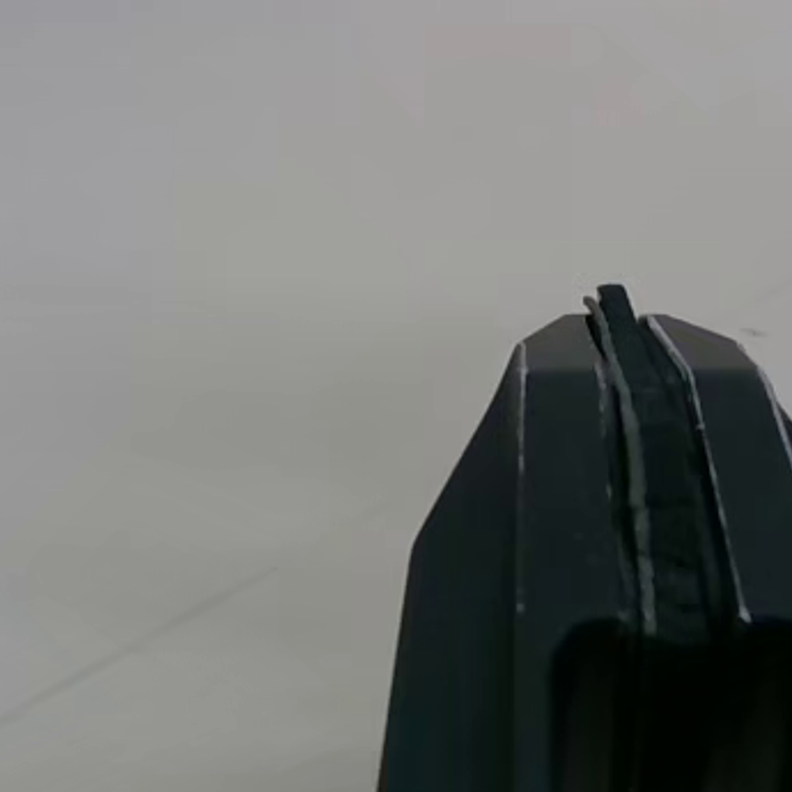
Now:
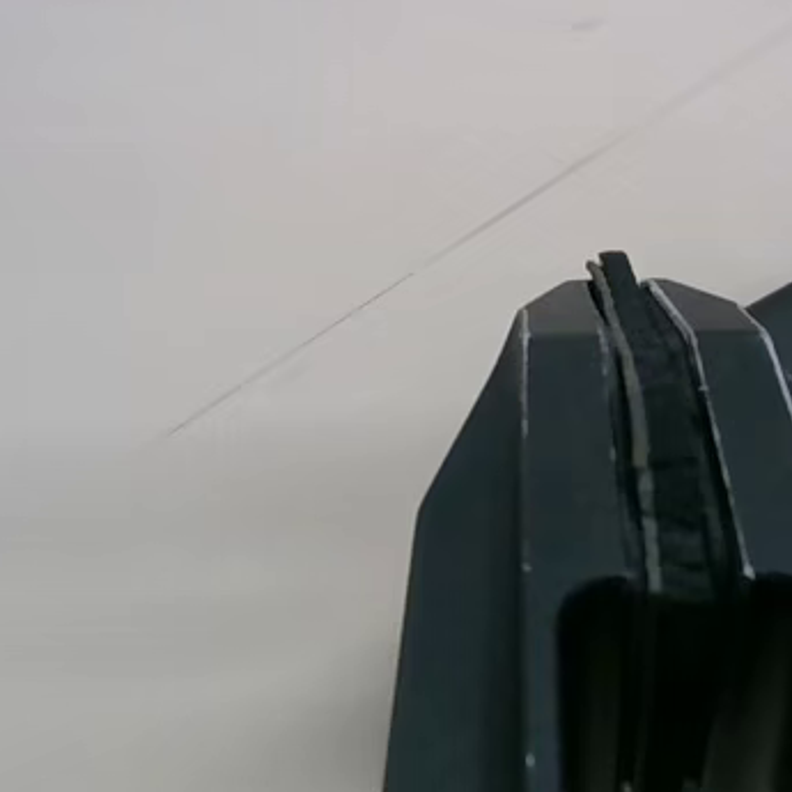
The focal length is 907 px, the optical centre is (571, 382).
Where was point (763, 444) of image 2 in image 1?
on the gripper
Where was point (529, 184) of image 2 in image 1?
out of view
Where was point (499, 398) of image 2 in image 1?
on the gripper
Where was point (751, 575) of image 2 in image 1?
on the gripper
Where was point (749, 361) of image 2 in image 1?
on the gripper
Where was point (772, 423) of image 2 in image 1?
on the gripper
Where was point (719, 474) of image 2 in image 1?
on the gripper
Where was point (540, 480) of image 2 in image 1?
on the gripper
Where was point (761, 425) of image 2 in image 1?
on the gripper
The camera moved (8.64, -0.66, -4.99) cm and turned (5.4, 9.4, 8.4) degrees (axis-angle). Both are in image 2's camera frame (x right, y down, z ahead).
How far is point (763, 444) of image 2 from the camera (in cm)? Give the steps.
In image 1: it moves with the camera, so can't triangulate
Depth ≈ 6.3 cm
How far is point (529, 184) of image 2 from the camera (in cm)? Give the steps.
In image 1: out of view, so can't triangulate
Depth ≈ 34.5 cm
